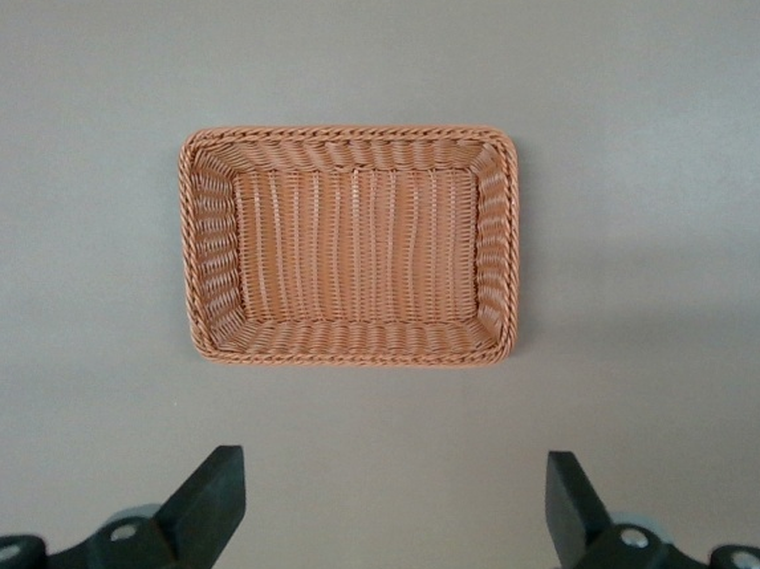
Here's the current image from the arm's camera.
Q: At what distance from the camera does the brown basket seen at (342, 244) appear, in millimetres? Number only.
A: 583
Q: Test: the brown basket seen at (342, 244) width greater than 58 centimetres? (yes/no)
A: No
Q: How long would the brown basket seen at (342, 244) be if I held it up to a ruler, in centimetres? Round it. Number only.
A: 34
